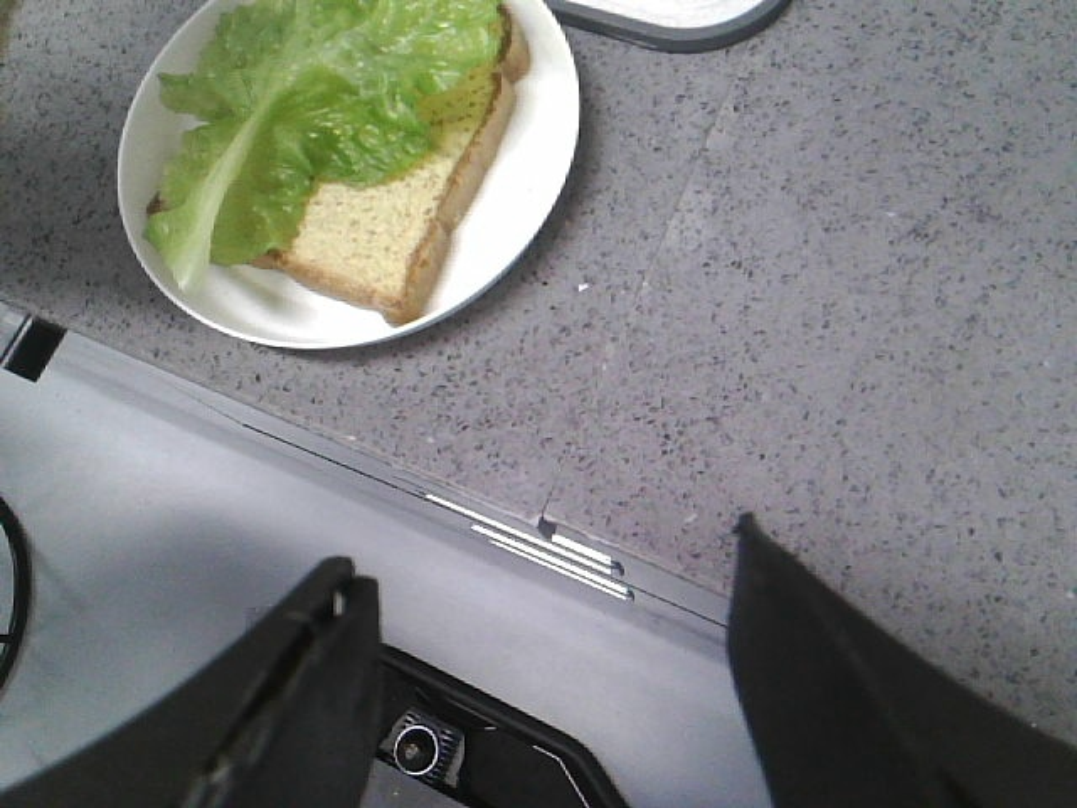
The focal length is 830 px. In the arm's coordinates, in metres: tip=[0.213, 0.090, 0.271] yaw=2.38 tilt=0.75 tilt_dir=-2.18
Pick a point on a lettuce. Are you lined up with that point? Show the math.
Lettuce: pixel (322, 101)
Going straight down, the gripper lands at: (669, 706)
Error right in the image ≈ -0.096 m
Error up in the image ≈ 0.198 m
Image right, in the arm's axes = (cos(yaw), sin(yaw)) = (cos(2.38), sin(2.38)) = (-0.724, 0.690)
Image up, in the arm's axes = (-sin(yaw), cos(yaw)) = (-0.690, -0.724)
Move = error right · image right + error up · image up = -0.096 · (-0.724, 0.690) + 0.198 · (-0.690, -0.724) = (-0.067, -0.210) m
Target = tip + move = (0.213, 0.090) + (-0.067, -0.210) = (0.146, -0.120) m
Length of the move = √((-0.067)² + (-0.210)²) = 0.220 m
Lined up (within 0.02 m)? 0.220 ≥ 0.02, so no
